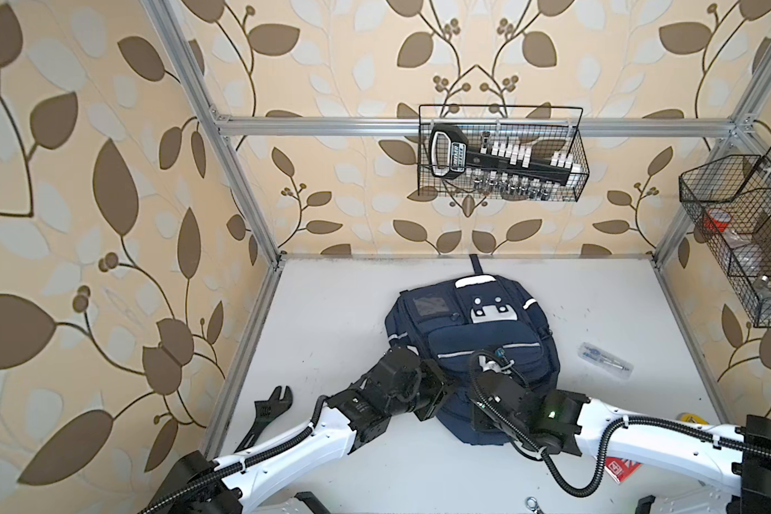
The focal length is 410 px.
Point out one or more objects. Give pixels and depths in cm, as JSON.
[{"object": "silver combination wrench", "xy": [532, 503], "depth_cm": 79.9}, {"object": "red object in basket", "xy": [718, 219], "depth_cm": 81.6}, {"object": "black socket set holder", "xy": [450, 155], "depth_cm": 87.6}]
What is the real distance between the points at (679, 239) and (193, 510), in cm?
128.2
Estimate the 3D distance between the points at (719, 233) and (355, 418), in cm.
80.2
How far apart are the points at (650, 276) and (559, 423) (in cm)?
81.8
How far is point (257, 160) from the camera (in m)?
1.027
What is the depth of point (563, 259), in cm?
123.4
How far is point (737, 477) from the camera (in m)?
0.424
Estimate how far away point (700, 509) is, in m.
0.544
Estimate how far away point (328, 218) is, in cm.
115.3
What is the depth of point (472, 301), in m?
1.000
